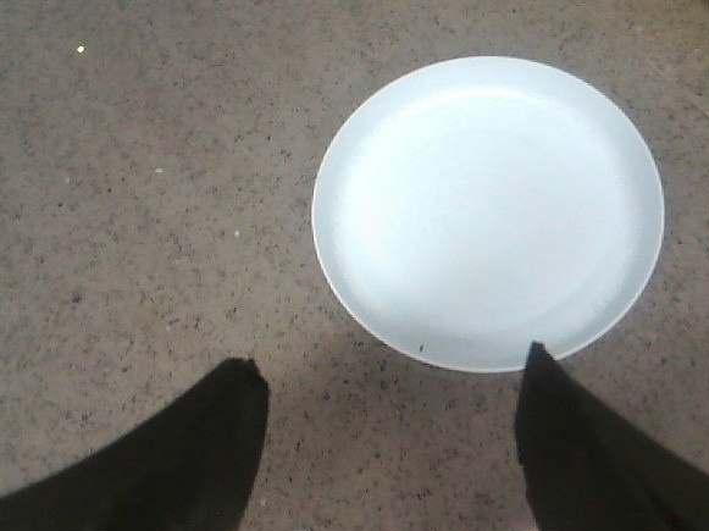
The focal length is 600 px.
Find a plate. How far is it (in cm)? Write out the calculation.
Location: (489, 200)
Opposite edges: (313, 214), (663, 214)
Span in the image = 663 - 313 = 350 px
Real span ≈ 18.2 cm
Depth = focal length · real span / span in the image = 600 · 18.2 / 350 = 31.2 cm
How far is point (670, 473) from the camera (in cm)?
7.7
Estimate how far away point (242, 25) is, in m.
0.398
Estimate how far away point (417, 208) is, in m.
0.337
